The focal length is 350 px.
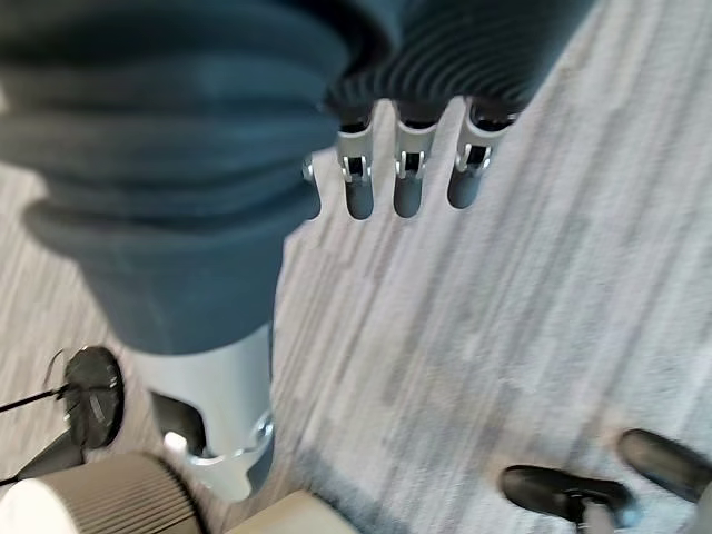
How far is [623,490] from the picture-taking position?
1.595 feet

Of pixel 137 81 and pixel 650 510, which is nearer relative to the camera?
pixel 137 81

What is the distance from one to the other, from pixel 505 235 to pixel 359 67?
0.590 metres

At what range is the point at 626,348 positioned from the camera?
0.503 m

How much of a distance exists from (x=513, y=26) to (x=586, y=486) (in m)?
0.633

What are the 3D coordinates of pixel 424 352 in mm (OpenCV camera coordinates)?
(147, 120, 629)

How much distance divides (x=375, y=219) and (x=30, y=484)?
0.950m

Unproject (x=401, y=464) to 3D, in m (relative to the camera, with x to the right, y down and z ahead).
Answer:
(0.105, 0.323, 0.634)

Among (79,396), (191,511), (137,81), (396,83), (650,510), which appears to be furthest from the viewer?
(79,396)

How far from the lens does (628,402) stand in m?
0.499

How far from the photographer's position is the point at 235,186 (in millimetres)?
48

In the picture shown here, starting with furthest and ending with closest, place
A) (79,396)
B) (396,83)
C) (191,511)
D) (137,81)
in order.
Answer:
(79,396)
(191,511)
(396,83)
(137,81)

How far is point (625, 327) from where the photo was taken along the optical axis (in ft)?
1.659

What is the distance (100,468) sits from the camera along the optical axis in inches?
34.19

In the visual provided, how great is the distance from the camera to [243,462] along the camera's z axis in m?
0.077

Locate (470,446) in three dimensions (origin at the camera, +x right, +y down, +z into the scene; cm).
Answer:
(21.2, 26.9, 58.7)

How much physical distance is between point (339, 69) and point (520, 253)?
23.34 inches

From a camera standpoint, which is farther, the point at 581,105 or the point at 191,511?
the point at 191,511

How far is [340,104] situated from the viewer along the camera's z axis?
0.070 meters

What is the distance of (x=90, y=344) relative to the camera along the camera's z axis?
3.903 ft

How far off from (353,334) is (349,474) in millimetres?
267

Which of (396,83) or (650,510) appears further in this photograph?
(650,510)

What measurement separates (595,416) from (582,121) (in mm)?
449
